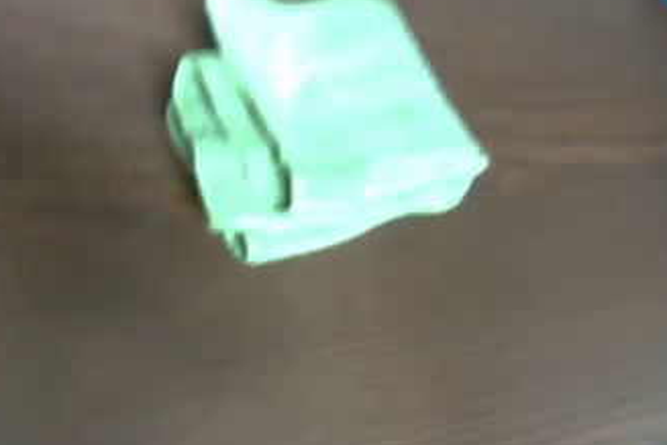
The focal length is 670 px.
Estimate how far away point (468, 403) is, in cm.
35.6
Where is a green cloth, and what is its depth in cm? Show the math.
Position in the image: (325, 141)
Edge pixels: (284, 1), (356, 236)
Size in pixels = √((356 - 284)² + (236 - 1)²) = 246 px
True size ≈ 12.1 cm
Distance from the camera = focal length × true size / size in pixels = 670 × 12.1 / 246 = 33.0 cm
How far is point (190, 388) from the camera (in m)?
0.299
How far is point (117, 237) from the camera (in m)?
0.305
